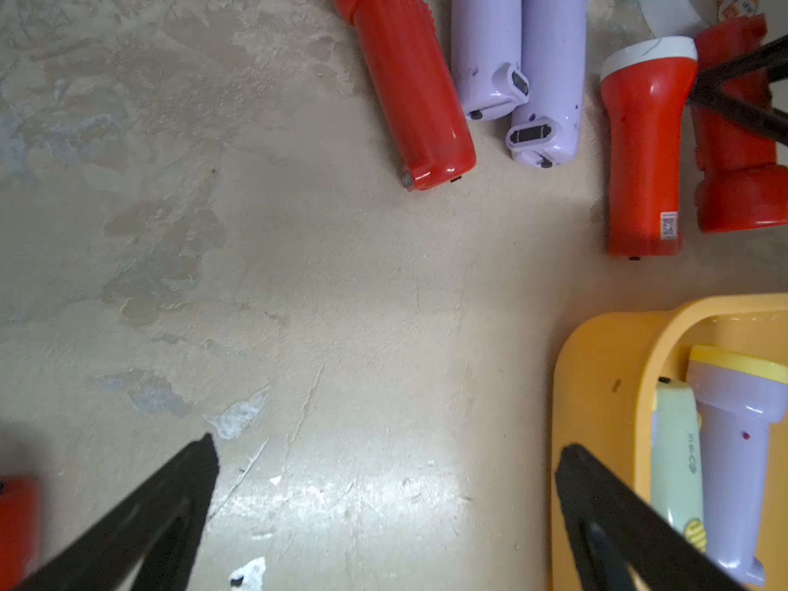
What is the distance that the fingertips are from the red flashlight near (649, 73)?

Around 24.4 cm to the red flashlight near (649, 73).

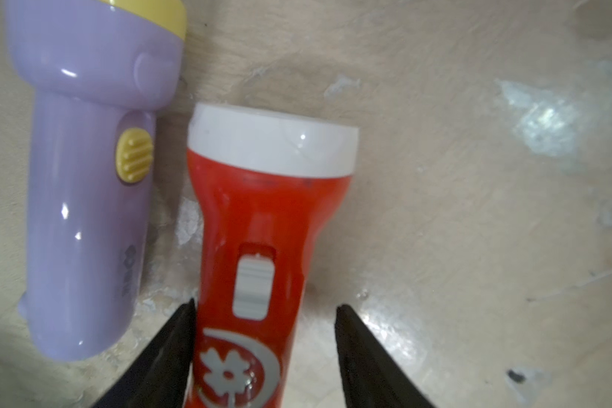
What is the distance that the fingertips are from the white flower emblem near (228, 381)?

Around 3.2 cm to the white flower emblem near (228, 381).

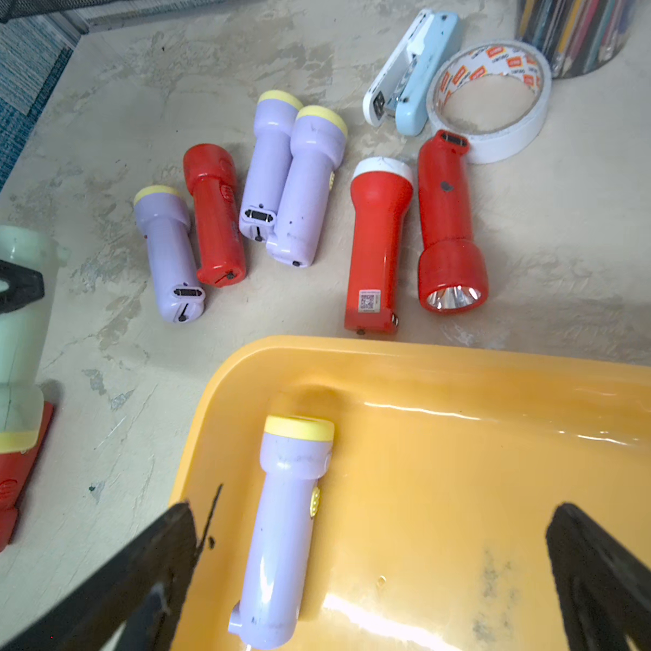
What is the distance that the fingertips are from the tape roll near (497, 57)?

Around 33.8 cm to the tape roll near (497, 57).

